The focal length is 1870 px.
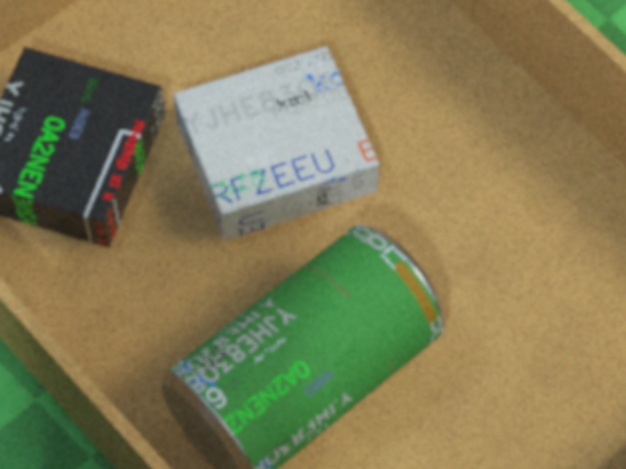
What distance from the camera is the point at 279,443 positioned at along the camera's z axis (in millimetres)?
829

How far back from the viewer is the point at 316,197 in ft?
3.020

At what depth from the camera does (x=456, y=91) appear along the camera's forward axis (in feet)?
3.171

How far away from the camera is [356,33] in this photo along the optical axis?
982 mm

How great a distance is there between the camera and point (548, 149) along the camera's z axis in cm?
95.1

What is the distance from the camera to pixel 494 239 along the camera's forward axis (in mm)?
928

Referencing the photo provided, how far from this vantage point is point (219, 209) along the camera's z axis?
902mm

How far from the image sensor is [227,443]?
0.818 metres

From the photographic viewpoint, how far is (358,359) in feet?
2.752
